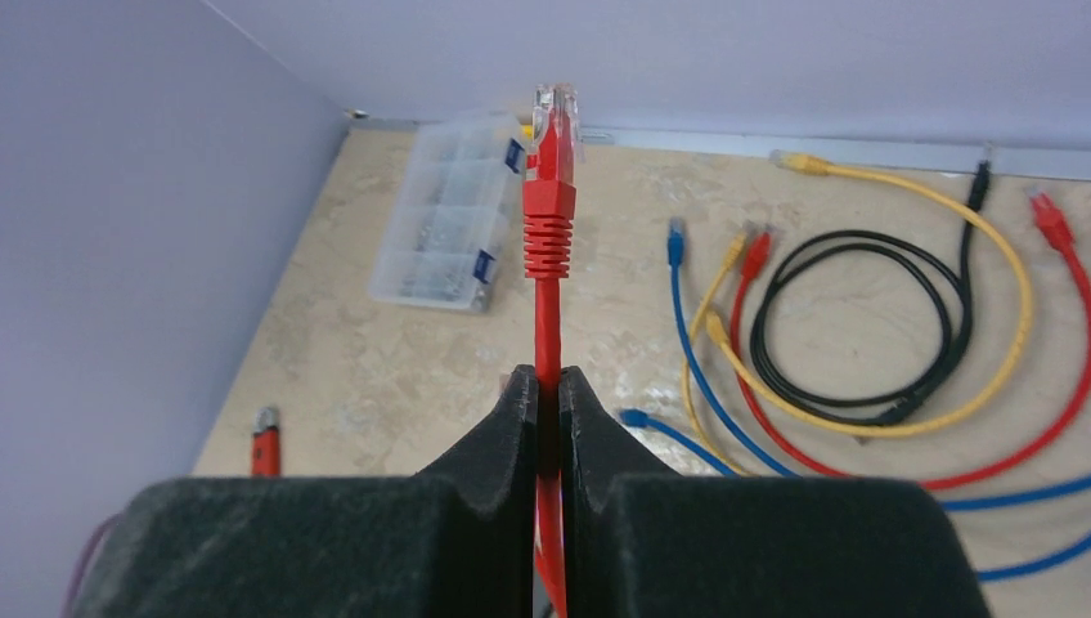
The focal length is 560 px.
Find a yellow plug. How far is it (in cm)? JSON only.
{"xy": [797, 161], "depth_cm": 42.9}
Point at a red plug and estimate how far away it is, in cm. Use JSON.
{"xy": [1051, 222], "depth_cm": 33.5}
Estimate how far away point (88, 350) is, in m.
0.618
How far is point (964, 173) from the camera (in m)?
0.378
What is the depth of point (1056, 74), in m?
0.319
